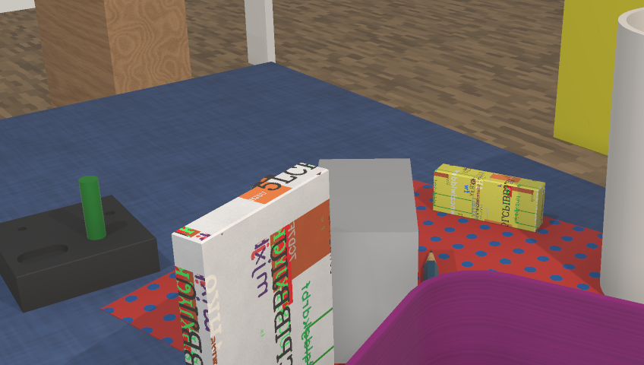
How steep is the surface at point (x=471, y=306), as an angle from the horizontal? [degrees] About 90°
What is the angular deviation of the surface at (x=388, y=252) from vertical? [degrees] About 0°
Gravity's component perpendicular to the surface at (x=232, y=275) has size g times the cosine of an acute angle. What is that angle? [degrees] About 90°
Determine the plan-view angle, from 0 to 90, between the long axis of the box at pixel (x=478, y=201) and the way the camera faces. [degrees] About 58°
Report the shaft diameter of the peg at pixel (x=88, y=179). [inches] About 0.5 inches
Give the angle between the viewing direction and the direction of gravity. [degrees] About 67°
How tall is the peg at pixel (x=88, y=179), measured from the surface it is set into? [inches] About 1.6 inches
